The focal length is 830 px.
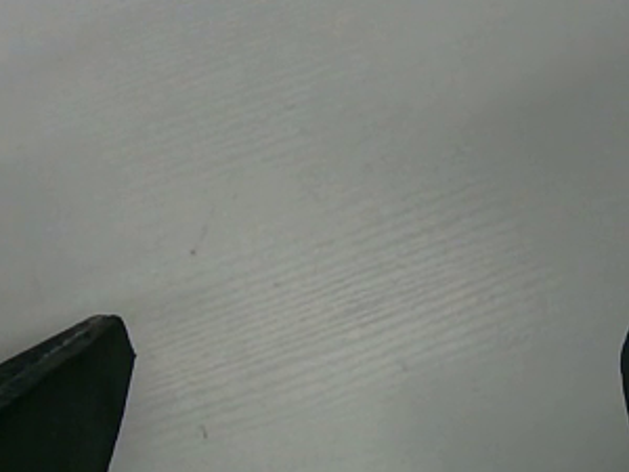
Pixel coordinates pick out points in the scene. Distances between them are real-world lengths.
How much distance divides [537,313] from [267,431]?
10.6 cm

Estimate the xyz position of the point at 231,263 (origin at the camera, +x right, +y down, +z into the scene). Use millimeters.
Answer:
(-31, 10, 317)

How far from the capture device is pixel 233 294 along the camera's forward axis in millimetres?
315

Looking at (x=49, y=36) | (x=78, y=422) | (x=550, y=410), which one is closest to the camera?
(x=78, y=422)

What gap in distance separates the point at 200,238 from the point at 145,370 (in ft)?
0.178

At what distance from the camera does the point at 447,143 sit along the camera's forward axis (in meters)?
0.300

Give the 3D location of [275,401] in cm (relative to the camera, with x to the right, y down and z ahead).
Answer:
(-1.4, 6.0, 30.5)

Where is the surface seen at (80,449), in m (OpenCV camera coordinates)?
(-0.036, 0.033, 0.130)

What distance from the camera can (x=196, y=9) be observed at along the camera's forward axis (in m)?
0.337

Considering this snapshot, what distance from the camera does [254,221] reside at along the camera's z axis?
317 mm

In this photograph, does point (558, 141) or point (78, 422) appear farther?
point (558, 141)

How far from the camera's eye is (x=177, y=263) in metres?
0.324

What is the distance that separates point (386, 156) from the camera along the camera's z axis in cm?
30.6

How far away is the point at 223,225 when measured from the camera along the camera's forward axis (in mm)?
320

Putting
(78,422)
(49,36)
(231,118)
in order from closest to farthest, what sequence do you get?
(78,422) → (231,118) → (49,36)

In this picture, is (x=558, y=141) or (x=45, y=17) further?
(x=45, y=17)

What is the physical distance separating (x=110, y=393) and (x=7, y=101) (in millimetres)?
247

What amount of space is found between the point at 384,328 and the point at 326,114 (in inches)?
3.30

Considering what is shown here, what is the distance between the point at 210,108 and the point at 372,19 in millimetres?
72

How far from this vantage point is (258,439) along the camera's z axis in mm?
305

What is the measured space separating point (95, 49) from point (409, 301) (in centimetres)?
16.8

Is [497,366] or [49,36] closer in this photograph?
[497,366]

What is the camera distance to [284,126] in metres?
0.319
